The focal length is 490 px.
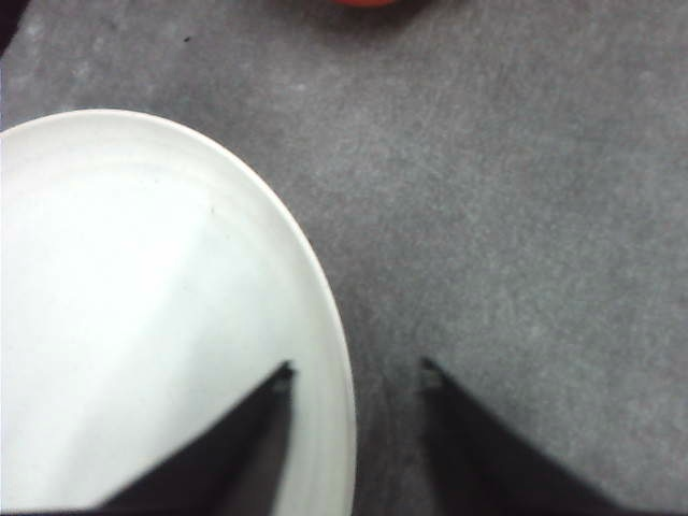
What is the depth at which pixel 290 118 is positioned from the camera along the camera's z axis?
0.18m

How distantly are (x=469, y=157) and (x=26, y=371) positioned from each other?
0.539ft

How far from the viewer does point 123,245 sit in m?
0.17

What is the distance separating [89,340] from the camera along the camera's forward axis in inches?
6.46

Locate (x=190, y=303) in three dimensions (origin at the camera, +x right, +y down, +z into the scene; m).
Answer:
(-0.054, 0.015, 0.158)

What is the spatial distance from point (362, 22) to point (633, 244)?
11.7 cm

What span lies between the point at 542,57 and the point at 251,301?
0.12 metres

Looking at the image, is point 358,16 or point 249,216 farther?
point 358,16

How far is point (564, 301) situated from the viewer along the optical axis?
135 mm

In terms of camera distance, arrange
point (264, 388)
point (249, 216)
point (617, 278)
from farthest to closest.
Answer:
point (249, 216) > point (617, 278) > point (264, 388)

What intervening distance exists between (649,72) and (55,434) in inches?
8.46

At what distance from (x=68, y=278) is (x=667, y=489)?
190mm

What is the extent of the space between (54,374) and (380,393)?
0.362 ft

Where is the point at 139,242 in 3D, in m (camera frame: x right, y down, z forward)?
(-0.074, -0.005, 0.166)

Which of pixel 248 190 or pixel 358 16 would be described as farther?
pixel 358 16

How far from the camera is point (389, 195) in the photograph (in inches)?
6.28

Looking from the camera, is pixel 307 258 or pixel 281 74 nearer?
pixel 307 258

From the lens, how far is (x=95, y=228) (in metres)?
0.17

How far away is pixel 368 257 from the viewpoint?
0.513ft

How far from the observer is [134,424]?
0.504ft

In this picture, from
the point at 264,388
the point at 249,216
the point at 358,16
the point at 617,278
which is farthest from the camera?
the point at 358,16

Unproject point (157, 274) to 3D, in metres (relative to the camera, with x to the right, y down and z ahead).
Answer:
(-0.066, 0.006, 0.163)

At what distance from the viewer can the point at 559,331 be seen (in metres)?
0.13
